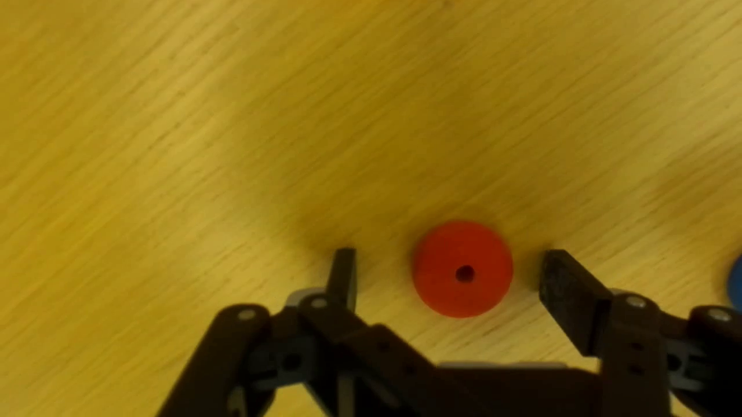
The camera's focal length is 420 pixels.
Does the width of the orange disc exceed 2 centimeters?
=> yes
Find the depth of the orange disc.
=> around 15.4 centimeters
